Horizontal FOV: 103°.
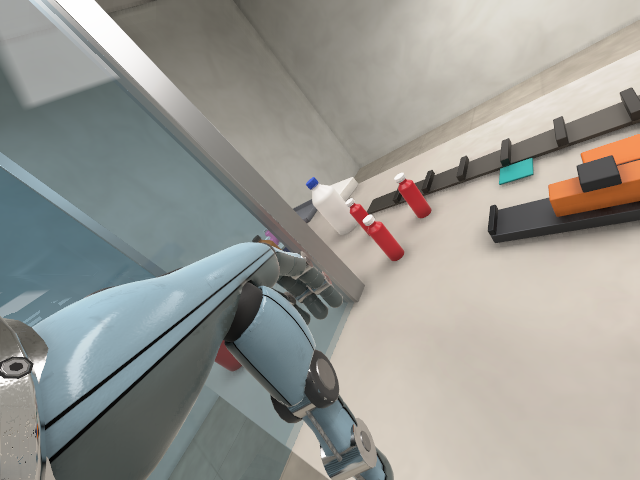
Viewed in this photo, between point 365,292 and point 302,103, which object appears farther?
point 302,103

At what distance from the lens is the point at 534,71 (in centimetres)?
257.0

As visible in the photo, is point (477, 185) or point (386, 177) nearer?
point (477, 185)

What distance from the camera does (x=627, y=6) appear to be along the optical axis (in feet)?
6.78

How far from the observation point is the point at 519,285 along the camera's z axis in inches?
15.24

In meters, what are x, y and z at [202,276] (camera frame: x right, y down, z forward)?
(-0.040, 0.013, 0.088)

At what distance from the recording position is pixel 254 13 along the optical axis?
331.3 cm

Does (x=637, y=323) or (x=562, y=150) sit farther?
(x=562, y=150)

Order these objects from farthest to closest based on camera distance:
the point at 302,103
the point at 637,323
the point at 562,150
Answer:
the point at 302,103
the point at 562,150
the point at 637,323

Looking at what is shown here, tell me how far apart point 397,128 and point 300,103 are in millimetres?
1437

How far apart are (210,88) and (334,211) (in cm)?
286.6

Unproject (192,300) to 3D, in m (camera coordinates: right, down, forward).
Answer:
(-0.037, 0.017, 0.074)

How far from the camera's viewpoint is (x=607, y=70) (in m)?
0.59

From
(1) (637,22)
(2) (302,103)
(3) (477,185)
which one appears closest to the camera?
(3) (477,185)

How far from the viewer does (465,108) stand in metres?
3.06

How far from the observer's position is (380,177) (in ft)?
3.50

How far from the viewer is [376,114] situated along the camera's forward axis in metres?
3.57

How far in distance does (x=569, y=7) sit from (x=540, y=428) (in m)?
3.47

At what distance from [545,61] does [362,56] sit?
185.4cm

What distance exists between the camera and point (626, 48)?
1.94 metres

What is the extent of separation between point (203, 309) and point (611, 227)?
0.53m

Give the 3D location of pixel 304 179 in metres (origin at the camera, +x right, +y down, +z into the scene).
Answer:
(-0.211, -0.824, 3.503)

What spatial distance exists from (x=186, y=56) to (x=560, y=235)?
3.56 metres
